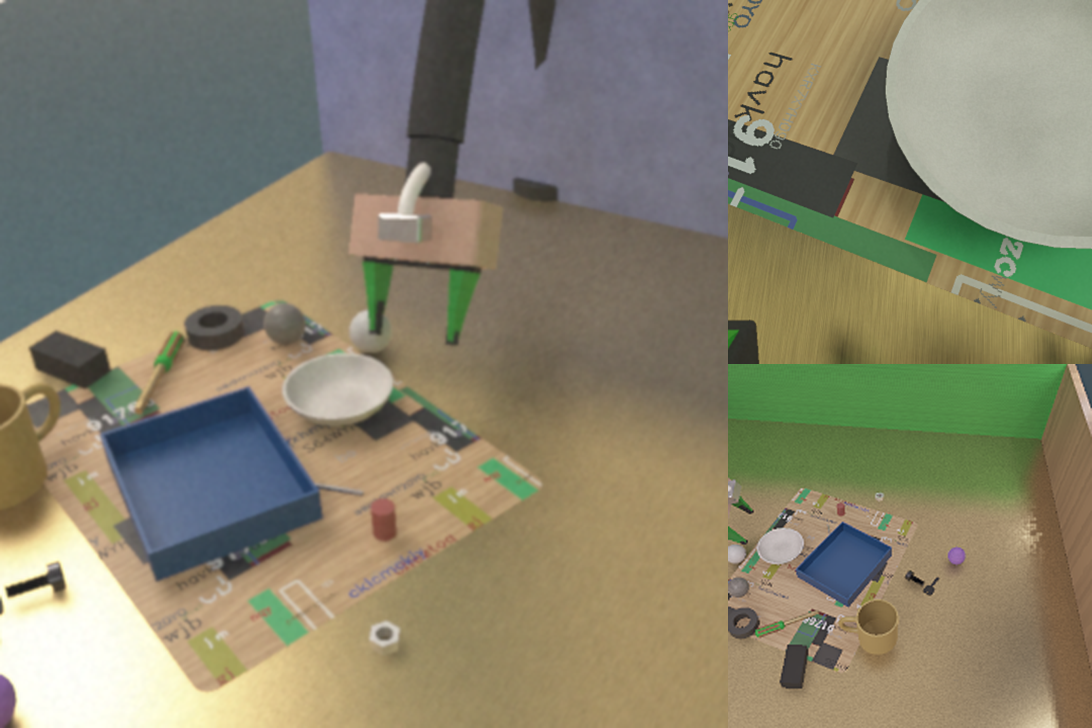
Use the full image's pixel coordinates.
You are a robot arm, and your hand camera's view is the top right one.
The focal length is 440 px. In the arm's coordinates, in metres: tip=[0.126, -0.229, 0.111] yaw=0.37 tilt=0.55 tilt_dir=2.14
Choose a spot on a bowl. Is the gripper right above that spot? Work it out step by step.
Bowl: pixel (1054, 114)
Where the gripper would land: (935, 343)
Gap right in the picture ≈ 0.044 m
Gap up in the picture ≈ 0.072 m
Picture right, in the arm's axes = (cos(yaw), sin(yaw)) = (cos(0.37), sin(0.37)) = (0.932, 0.362)
Picture up, in the arm's axes = (-sin(yaw), cos(yaw)) = (-0.362, 0.932)
Move = gap right * picture right + gap up * picture up = 0.044 * (0.932, 0.362) + 0.072 * (-0.362, 0.932) = (0.015, 0.083) m
Goal = tip + move = (0.126, -0.229) + (0.015, 0.083) = (0.141, -0.146) m
Distance to move = sqrt(0.015^2 + 0.083^2) = 0.084 m
Lined up (within 0.02 m)? 0.084 >= 0.02, so no
